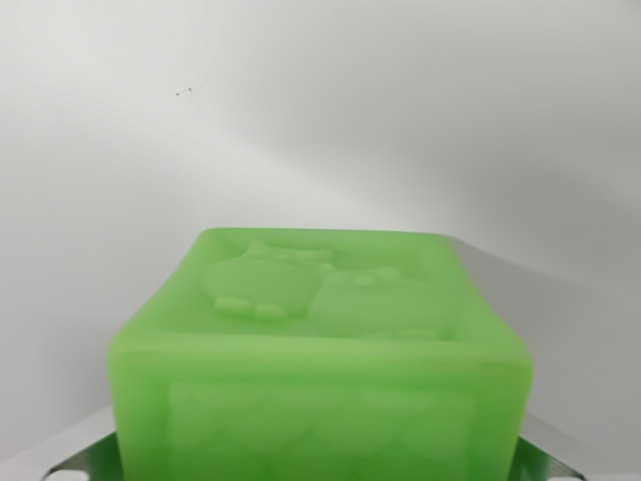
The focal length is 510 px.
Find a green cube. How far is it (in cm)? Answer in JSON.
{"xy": [294, 355], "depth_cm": 7.1}
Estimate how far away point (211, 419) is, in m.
0.07
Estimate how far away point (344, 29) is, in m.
0.10
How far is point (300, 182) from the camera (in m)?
0.11
